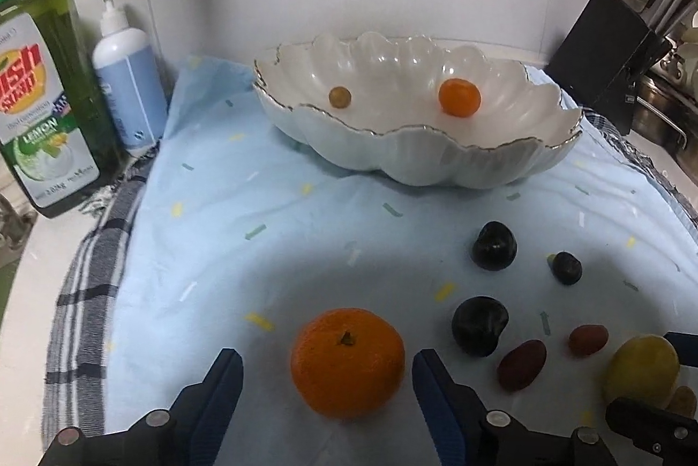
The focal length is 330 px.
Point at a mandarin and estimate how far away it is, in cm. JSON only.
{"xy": [347, 362], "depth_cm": 11.7}
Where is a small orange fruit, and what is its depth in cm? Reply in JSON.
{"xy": [460, 97], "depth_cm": 27.7}
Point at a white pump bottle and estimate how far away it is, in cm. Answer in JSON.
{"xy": [128, 82], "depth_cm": 22.4}
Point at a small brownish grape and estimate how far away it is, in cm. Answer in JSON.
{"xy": [339, 96], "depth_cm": 29.8}
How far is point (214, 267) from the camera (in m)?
0.186
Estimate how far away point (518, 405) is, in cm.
13.0
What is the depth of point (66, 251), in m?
0.211
